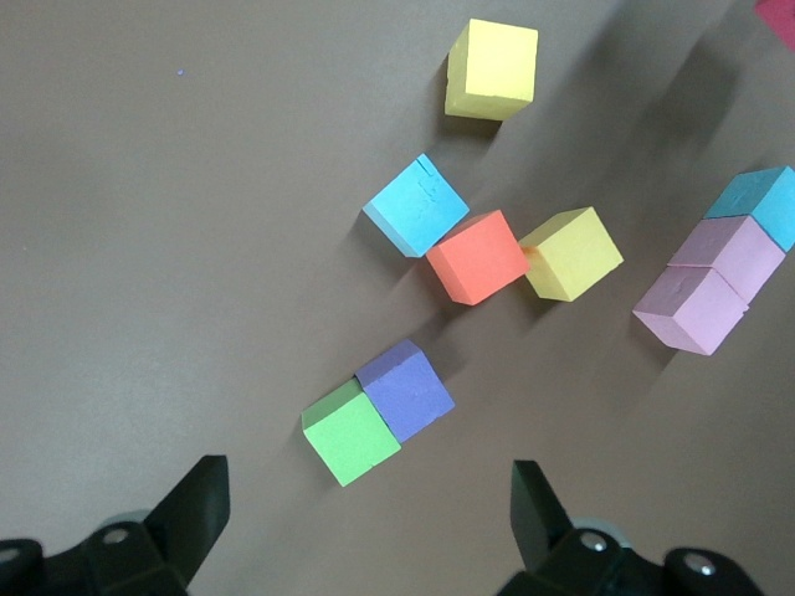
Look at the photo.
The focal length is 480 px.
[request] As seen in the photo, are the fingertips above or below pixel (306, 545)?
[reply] above
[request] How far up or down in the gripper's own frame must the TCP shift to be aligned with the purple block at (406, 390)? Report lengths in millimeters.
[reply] 32 down
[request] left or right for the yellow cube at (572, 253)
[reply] right
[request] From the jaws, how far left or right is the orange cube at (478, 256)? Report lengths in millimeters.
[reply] 75 right
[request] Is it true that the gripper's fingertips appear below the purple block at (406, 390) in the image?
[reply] yes
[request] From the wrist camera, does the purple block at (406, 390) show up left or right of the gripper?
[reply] right
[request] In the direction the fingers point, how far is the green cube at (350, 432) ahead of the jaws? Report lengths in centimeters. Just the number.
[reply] 23.0
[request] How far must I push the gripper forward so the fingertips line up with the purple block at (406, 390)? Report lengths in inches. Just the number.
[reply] 9.4
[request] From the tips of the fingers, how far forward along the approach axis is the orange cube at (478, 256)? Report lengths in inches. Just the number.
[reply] 9.9
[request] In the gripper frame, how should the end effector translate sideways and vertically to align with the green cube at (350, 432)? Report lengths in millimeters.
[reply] 32 left / 65 down
